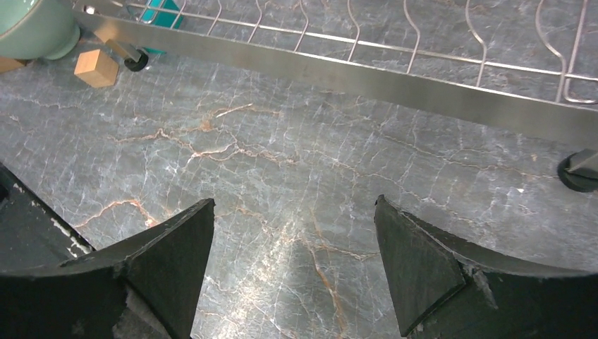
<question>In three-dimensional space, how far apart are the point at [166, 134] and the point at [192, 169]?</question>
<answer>48 millimeters</answer>
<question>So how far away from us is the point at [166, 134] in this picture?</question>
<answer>273 millimeters</answer>
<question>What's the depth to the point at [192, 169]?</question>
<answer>254 millimeters</answer>
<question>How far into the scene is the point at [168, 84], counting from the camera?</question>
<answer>293 millimeters</answer>
